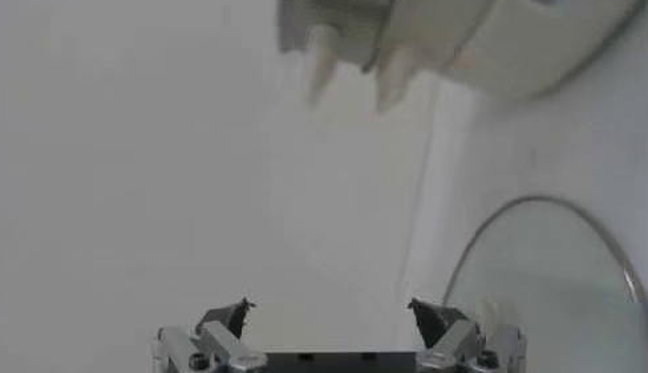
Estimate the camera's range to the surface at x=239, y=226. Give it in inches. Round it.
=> The camera is 24 inches from the surface at x=239, y=226.
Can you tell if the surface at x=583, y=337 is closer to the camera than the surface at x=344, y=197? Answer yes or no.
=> Yes.
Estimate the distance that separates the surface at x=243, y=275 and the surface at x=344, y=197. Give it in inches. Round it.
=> About 7 inches apart.
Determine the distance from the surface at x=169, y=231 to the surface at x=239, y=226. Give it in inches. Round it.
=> I get 4 inches.
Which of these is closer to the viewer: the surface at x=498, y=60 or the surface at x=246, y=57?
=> Should be the surface at x=498, y=60.
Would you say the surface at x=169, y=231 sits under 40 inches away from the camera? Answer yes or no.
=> Yes.
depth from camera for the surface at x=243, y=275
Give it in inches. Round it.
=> Close to 24 inches.
